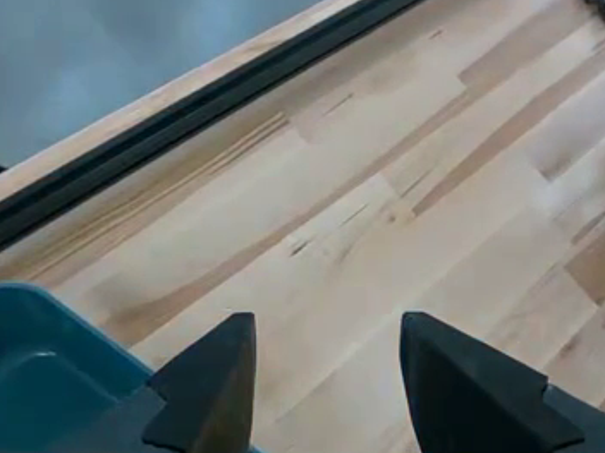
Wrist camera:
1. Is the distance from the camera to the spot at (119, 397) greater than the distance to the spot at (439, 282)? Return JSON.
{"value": false}
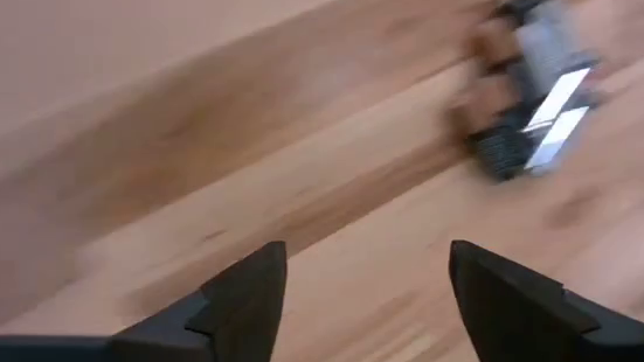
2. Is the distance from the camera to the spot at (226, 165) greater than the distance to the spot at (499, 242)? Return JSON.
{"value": false}
